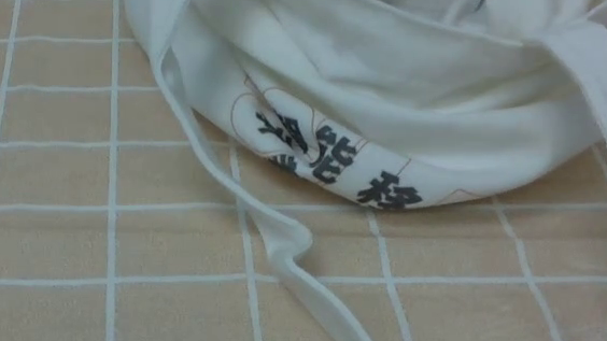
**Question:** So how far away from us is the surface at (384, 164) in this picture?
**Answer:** 13.5 inches

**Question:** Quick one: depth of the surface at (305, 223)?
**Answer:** 13.9 inches

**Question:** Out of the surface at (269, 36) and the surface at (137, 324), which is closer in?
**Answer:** The surface at (137, 324)

